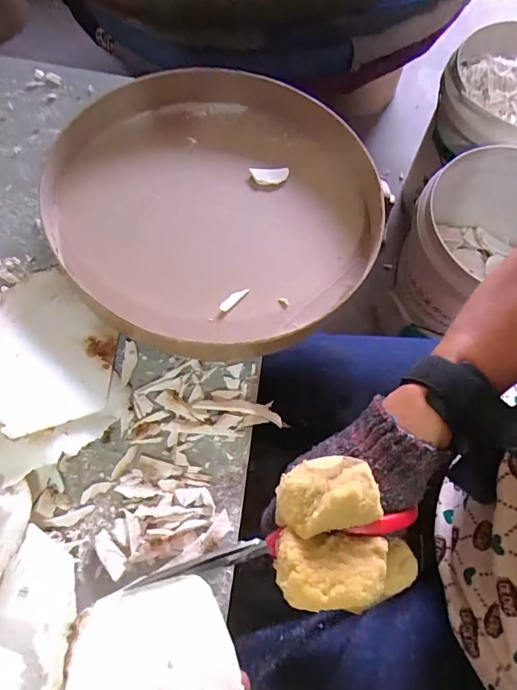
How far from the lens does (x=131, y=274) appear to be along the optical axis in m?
0.405

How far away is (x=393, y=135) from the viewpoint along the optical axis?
1.119 m

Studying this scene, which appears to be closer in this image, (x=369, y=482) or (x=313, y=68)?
(x=369, y=482)

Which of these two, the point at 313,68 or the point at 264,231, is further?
the point at 313,68

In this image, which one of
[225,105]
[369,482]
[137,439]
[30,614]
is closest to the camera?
[369,482]

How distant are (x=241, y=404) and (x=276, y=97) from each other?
1.050 ft

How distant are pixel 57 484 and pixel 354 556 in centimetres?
23.1

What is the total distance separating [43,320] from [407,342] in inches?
13.51

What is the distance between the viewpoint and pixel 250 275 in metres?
0.418

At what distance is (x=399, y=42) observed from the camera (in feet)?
2.460

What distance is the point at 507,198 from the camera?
0.780 metres

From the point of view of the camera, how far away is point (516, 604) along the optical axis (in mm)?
250

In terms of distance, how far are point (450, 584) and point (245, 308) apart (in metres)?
0.262

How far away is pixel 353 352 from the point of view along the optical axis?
0.454m

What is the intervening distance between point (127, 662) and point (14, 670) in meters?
0.074

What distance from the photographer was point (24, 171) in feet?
1.487

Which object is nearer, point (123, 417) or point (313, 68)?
point (123, 417)

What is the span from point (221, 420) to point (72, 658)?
0.179m

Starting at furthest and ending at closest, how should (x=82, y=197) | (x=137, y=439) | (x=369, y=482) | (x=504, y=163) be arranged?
(x=504, y=163)
(x=82, y=197)
(x=137, y=439)
(x=369, y=482)

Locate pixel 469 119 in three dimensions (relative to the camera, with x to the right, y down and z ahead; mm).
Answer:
(369, -392, 784)

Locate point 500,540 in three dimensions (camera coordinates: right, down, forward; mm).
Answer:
(142, 114, 263)

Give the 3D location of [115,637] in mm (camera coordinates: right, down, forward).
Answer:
(-87, 178, 275)

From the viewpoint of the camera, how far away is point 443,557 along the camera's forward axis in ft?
1.051
